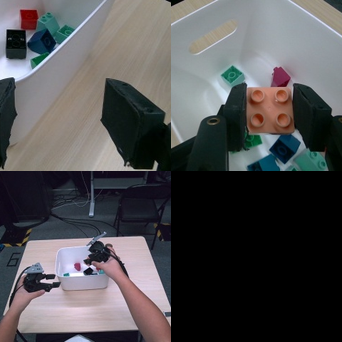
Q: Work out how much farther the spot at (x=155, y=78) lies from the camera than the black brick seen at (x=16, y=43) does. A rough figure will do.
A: about 0.07 m
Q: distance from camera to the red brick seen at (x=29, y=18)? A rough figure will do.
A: about 0.34 m
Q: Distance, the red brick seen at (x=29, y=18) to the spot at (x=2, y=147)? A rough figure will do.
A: about 0.31 m
